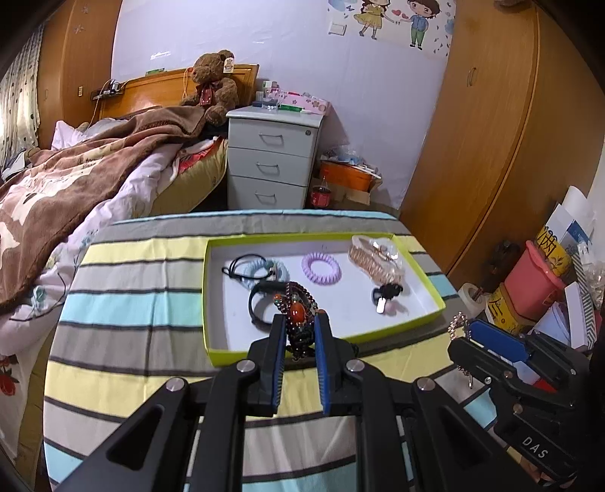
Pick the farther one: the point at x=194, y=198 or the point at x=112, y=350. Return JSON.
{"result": "point at x=194, y=198"}
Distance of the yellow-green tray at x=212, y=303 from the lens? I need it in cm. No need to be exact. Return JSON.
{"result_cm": 23}
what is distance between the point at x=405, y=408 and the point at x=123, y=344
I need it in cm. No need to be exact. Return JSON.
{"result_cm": 25}
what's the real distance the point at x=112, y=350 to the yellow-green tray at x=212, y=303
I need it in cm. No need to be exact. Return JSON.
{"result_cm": 13}
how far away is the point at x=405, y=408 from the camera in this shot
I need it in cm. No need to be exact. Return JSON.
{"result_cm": 6}
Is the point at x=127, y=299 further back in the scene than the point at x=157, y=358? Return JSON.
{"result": true}
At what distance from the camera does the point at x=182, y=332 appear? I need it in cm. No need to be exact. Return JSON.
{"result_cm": 21}
